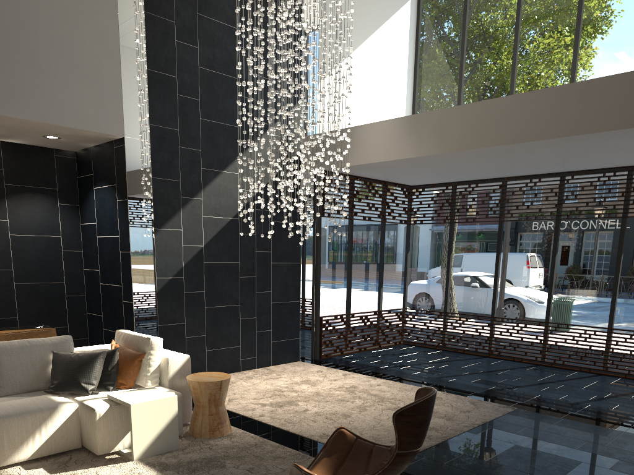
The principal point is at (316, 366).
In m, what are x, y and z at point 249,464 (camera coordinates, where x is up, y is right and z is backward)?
(-0.76, -0.52, -4.10)

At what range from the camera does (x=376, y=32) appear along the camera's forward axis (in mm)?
8206

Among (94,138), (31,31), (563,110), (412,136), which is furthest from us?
(412,136)

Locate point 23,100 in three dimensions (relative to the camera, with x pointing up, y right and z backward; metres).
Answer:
(2.48, -2.74, -4.98)

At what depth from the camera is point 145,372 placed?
4.68m

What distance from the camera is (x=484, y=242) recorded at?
28.1 feet

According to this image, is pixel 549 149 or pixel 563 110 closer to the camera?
pixel 563 110

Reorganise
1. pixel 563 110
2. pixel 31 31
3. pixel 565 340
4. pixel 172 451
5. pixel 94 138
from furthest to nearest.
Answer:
1. pixel 565 340
2. pixel 94 138
3. pixel 563 110
4. pixel 31 31
5. pixel 172 451

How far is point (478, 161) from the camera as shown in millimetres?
6791

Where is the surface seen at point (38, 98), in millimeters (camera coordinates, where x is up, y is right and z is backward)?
(2542, -2641, -5067)

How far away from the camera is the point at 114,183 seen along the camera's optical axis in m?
5.99

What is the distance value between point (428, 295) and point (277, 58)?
4.45 m

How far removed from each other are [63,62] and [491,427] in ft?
17.8

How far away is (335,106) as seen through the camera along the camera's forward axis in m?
6.11

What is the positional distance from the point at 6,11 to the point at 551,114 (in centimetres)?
524

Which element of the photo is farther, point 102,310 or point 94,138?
point 102,310

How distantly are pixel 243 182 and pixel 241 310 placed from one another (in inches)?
64.9

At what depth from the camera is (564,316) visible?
7848 millimetres

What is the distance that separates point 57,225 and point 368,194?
15.2 feet

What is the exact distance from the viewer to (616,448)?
4.62 m

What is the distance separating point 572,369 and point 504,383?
1576 mm

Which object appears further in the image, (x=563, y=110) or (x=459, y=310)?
(x=459, y=310)

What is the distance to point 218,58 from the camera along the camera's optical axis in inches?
250
